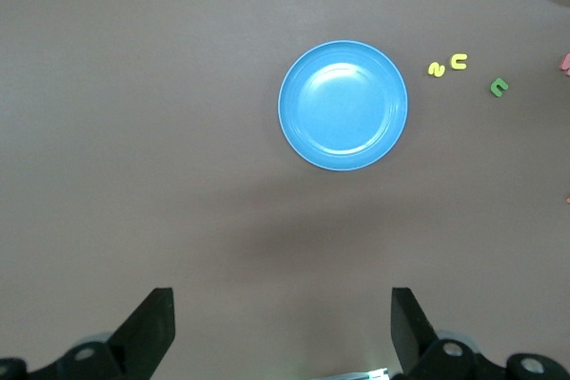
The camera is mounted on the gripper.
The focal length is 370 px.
Is the blue plate near (343,96) at a distance of less than 210 millimetres from the tips of the gripper fingers? Reply YES or NO.
NO
